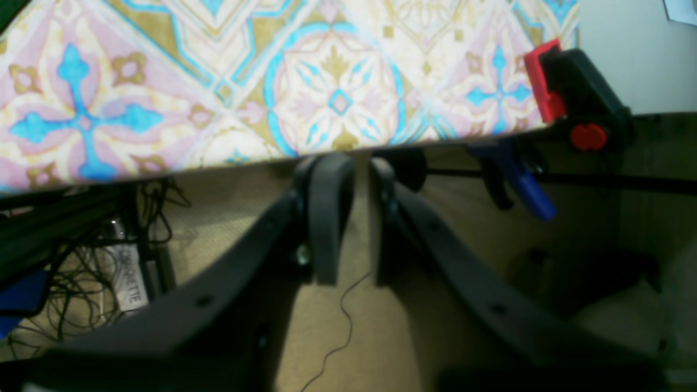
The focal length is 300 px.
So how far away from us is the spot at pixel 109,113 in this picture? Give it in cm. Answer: Depth: 13.6 centimetres.
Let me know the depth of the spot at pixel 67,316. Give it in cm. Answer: Approximately 71.0 centimetres.
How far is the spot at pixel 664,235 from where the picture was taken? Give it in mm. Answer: Somewhere near 1449 millimetres.
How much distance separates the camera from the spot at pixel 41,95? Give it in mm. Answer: 127 millimetres.
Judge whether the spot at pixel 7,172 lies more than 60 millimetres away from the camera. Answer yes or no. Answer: yes
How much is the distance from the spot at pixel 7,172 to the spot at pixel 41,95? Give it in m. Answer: roughly 0.037 metres
